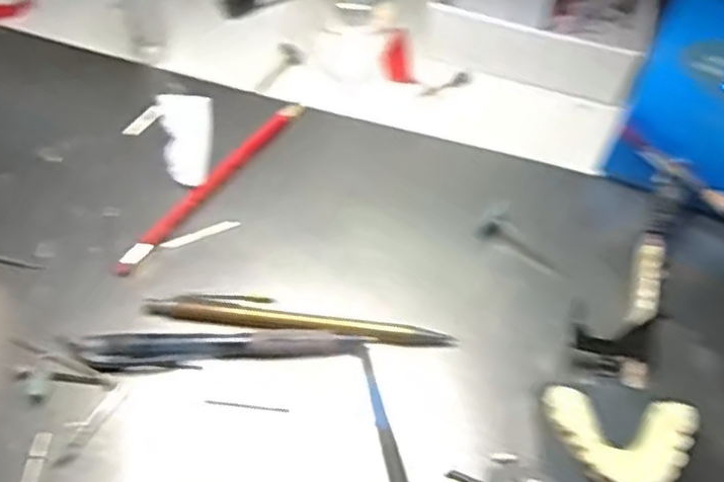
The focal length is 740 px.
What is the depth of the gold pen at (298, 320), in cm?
35.8
